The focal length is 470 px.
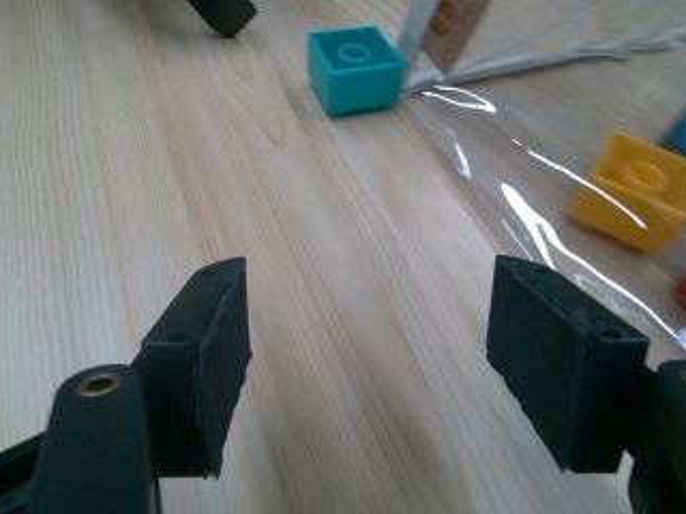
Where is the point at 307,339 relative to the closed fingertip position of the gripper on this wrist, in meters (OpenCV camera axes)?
(-0.016, 0.017, 0.024)

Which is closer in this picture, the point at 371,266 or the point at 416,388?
the point at 416,388

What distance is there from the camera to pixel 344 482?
114 millimetres

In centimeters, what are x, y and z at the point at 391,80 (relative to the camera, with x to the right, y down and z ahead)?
(1.9, -7.2, 18.9)

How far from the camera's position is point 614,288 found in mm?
156

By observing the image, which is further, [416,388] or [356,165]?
[356,165]

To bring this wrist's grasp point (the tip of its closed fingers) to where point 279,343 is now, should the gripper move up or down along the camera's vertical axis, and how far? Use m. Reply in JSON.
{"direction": "down", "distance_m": 0.018}

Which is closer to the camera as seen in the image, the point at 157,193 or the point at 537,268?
the point at 537,268

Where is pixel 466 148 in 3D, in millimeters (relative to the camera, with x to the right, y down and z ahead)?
(50, -44, 192)

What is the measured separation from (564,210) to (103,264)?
0.162 metres

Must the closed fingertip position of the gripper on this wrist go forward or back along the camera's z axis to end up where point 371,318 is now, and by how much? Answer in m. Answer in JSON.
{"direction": "forward", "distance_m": 0.030}

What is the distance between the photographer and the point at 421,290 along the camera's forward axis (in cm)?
15.0

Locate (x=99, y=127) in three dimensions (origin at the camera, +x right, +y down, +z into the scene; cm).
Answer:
(-9.7, -5.2, 18.3)

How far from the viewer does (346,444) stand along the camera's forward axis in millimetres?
120

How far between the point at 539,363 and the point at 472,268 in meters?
0.077

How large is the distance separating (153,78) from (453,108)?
0.441 feet

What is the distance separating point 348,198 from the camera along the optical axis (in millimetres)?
171

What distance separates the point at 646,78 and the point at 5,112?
0.967 feet

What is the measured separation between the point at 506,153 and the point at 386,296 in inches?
3.51

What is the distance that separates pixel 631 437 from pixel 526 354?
20 millimetres

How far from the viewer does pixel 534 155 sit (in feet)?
0.634

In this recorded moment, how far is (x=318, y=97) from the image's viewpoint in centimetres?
20.6

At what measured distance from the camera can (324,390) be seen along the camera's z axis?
0.128m

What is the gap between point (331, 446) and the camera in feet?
0.390

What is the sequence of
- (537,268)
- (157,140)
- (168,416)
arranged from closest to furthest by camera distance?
(168,416)
(537,268)
(157,140)

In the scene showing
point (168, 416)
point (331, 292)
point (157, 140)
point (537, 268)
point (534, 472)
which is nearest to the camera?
point (168, 416)

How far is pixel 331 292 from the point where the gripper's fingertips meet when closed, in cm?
3.5
